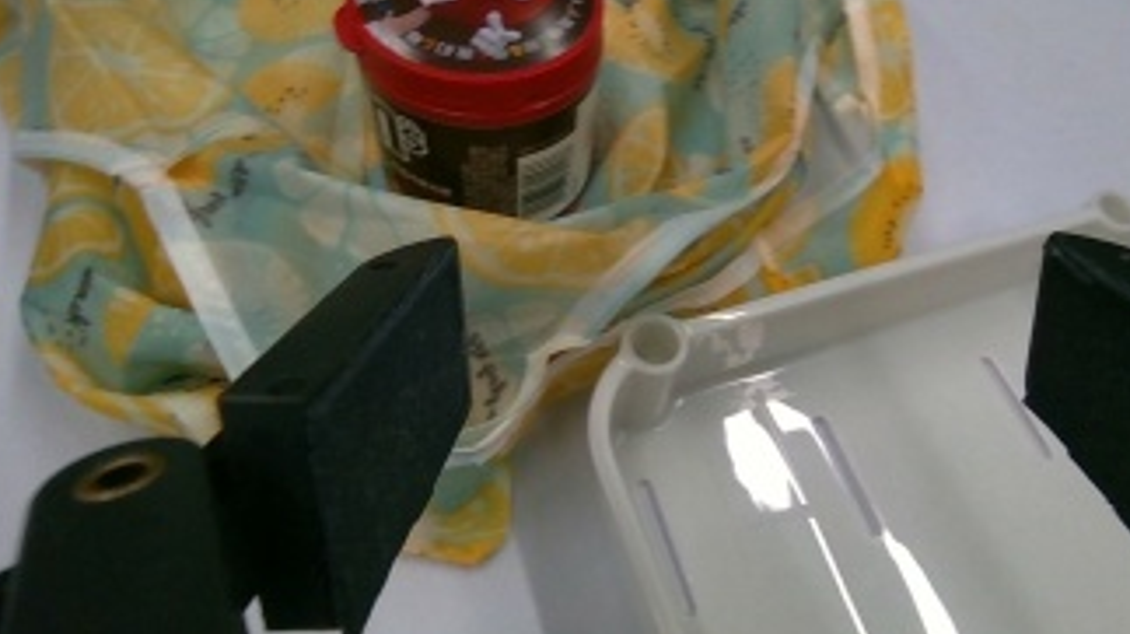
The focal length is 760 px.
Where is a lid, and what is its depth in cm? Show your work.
Position in the image: (470, 12)
Opposite edges: (337, 21), (599, 21)
Span in pixels = 599 − 337 = 262 px
True span ≈ 6.4 cm
Depth = focal length × true span / span in pixels = 760 × 6.4 / 262 = 18.6 cm
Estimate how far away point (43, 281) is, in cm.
17.1
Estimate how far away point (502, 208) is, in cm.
21.5
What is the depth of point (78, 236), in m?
0.173
